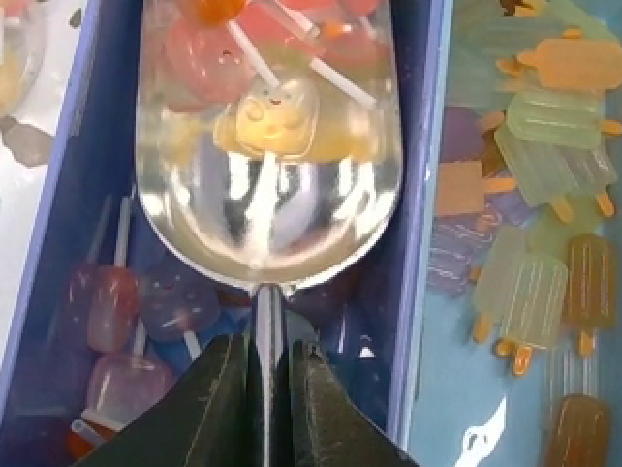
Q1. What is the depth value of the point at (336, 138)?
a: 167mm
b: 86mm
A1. a

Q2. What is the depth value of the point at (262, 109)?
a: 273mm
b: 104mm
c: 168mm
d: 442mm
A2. c

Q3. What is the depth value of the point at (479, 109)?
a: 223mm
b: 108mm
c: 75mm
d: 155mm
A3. a

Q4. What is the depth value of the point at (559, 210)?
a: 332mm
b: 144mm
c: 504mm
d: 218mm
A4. d

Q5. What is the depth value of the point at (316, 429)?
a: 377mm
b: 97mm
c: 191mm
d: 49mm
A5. b

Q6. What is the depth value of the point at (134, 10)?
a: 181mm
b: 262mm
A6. a

